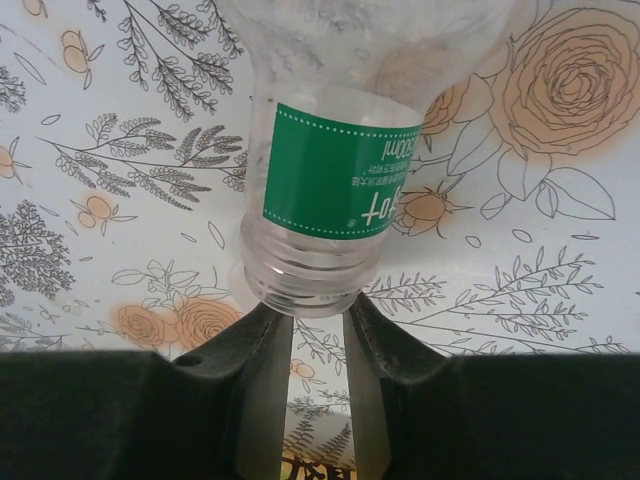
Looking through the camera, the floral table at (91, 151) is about 15.8 cm away.
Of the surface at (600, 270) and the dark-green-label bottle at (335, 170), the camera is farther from the surface at (600, 270).
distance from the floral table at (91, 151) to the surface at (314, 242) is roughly 11.8 cm
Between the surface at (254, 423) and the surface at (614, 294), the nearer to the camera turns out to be the surface at (254, 423).
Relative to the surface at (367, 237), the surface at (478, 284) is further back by 4.9 cm.
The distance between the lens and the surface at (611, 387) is 3.3 cm.
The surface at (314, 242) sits 9.4 cm from the camera.
